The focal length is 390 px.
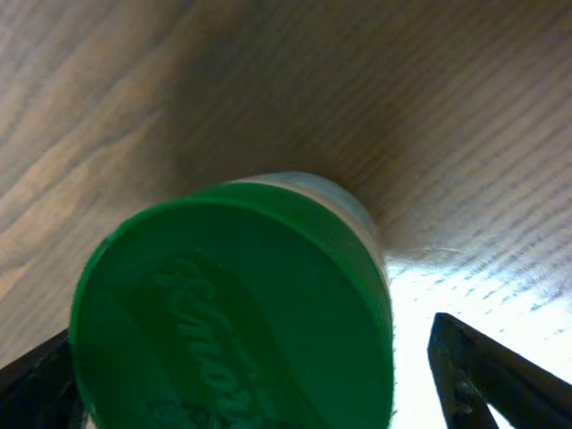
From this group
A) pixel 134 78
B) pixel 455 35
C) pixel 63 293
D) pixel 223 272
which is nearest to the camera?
pixel 223 272

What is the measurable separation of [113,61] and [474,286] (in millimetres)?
166

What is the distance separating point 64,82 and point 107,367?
139 mm

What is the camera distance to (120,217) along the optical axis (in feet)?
0.546

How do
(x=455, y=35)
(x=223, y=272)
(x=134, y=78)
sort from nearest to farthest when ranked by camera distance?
(x=223, y=272)
(x=455, y=35)
(x=134, y=78)

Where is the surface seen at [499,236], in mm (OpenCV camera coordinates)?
(72, 7, 137)

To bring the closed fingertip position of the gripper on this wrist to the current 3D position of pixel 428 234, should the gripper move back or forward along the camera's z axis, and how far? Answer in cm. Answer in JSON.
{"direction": "forward", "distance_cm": 4.7}

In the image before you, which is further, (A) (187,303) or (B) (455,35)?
(B) (455,35)

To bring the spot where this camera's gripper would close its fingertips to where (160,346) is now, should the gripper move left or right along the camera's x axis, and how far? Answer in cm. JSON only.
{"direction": "left", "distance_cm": 1.7}

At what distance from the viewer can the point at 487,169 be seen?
0.135 m

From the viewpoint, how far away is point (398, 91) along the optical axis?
137 millimetres

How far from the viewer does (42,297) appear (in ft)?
0.597

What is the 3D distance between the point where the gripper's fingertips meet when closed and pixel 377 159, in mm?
82

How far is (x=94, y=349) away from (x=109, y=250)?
0.070ft

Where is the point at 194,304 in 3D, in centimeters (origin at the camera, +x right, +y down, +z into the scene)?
(-1.8, 1.7, 7.3)

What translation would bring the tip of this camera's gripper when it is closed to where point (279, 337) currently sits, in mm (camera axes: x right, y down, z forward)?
(6, -11, -22)

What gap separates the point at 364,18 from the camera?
136mm

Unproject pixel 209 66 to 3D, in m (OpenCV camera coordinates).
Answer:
(-0.030, -0.058, 0.149)

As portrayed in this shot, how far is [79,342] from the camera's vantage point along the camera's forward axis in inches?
3.04

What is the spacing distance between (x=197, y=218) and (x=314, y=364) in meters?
0.035

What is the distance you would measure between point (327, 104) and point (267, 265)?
0.288ft

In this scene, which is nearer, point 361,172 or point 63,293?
point 361,172

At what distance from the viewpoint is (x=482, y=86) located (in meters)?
0.131

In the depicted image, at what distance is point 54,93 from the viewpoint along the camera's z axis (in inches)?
6.50

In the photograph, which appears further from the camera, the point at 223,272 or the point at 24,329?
the point at 24,329

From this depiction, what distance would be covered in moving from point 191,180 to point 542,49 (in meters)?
0.129

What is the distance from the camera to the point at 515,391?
0.069 meters
